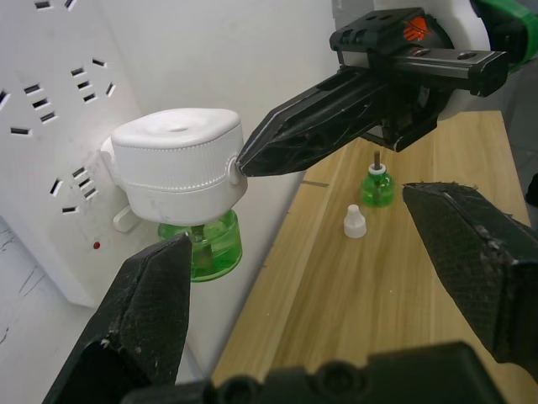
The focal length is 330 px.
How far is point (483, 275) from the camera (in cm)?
6.8
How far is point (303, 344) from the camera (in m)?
0.336
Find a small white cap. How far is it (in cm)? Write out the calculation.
Position in the image: (354, 222)
Endpoints: (344, 221), (365, 221)
Apparent span = 365 - 344 = 21 px
True span ≈ 2.7 cm
Depth = focal length · true span / apparent span = 330 · 2.7 / 21 = 42.4 cm
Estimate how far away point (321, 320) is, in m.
0.355
